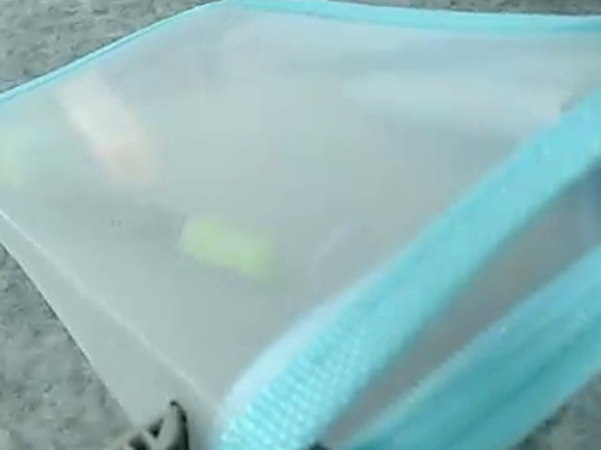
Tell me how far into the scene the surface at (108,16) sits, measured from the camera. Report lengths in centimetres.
32.9

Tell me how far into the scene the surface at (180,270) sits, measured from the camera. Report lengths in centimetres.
20.0

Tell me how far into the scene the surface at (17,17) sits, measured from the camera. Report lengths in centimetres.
33.6

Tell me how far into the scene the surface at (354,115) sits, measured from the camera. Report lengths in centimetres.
24.2

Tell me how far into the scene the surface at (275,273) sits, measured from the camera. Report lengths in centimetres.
19.8

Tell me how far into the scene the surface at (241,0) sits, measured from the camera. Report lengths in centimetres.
32.1

